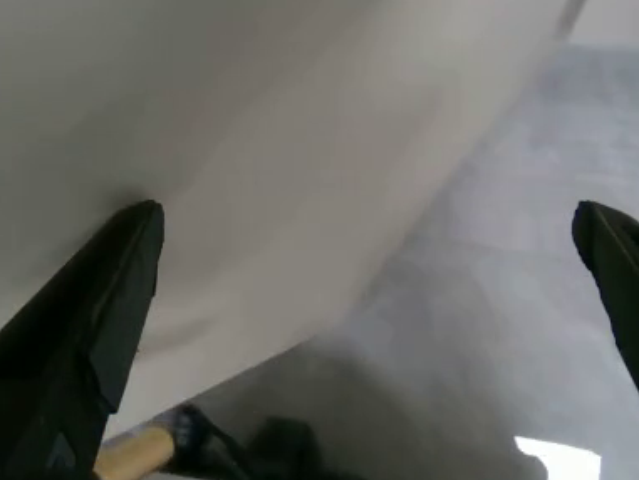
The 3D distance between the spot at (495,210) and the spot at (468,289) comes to 106 mm.
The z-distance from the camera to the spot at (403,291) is 707 mm.
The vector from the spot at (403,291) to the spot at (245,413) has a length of 269 mm.
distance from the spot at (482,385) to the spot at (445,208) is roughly 224 mm
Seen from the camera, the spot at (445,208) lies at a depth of 709 mm.
